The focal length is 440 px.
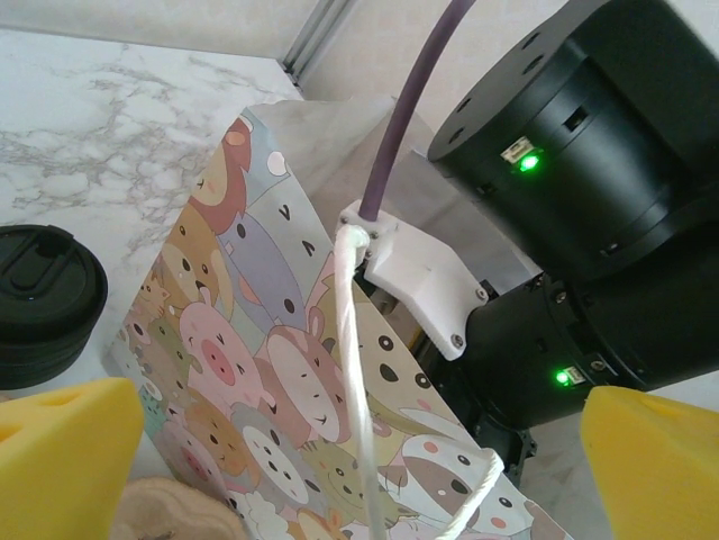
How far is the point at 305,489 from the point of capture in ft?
0.731

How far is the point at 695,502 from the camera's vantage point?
0.212 ft

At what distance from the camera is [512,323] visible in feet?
0.568

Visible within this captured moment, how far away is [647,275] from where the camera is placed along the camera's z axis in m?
0.137

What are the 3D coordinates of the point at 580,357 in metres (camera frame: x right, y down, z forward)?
(0.078, 0.031, 0.153)

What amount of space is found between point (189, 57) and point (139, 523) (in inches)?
21.45

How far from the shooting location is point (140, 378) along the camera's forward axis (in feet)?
0.978

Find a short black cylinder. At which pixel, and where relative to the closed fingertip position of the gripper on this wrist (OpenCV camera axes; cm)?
(38,305), offset (-19.0, -0.8, 16.3)

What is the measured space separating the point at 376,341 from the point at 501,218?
62 millimetres

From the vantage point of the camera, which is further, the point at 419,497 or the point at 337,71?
the point at 337,71

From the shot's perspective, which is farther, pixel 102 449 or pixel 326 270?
pixel 326 270

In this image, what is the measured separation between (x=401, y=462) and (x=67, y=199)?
36.7 centimetres

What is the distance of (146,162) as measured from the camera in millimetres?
452

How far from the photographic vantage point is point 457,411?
0.176 meters

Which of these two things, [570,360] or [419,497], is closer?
[570,360]

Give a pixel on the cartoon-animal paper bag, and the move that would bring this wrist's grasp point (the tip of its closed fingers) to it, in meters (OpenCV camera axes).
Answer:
[269, 360], offset (-0.041, 0.012, 0.104)

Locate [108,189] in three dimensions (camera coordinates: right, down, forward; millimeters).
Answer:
(-234, -74, 409)

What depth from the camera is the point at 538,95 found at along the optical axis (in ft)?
0.351

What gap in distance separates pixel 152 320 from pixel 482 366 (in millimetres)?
188
